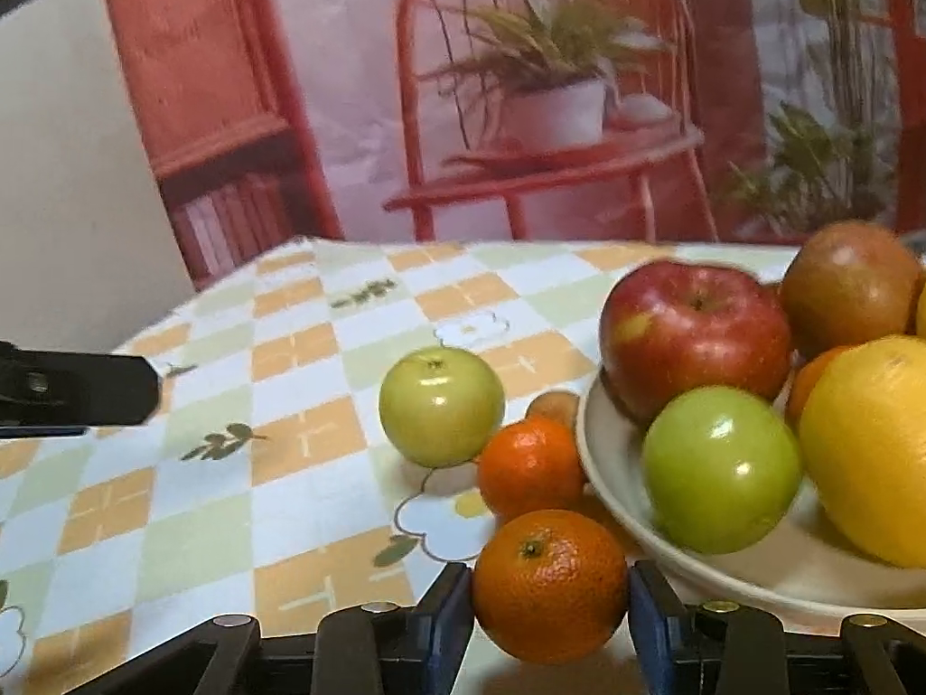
> Does the green apple @ (719, 458) come in narrower than 2 centimeters?
No.
> In camera-relative terms, what left/right, up/down and forward/back movement carries the bowl @ (805, 572) to the position of the green apple @ (719, 458)?
Left: 3.1 centimeters / up: 3.6 centimeters / back: 0.7 centimeters.
> Horizontal centring check: should the red apple @ (679, 328) move left or right, with the camera held still?
Left.
